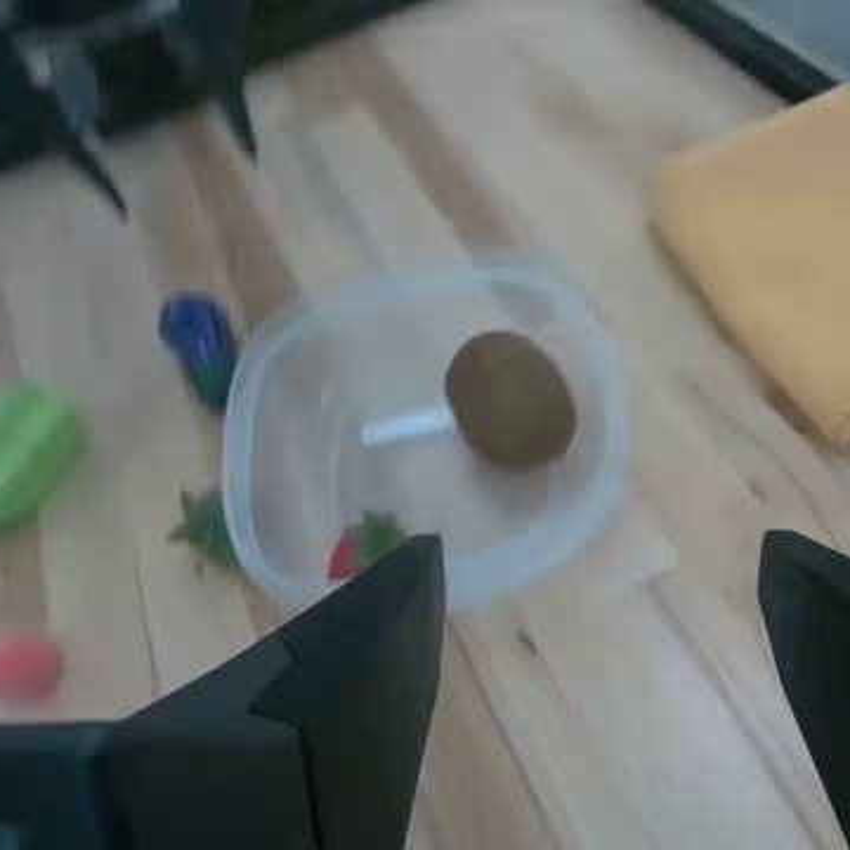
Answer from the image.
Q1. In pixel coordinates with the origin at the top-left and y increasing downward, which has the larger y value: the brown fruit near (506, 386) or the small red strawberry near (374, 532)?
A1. the small red strawberry

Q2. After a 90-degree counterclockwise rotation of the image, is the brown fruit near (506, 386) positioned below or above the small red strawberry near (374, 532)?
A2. above

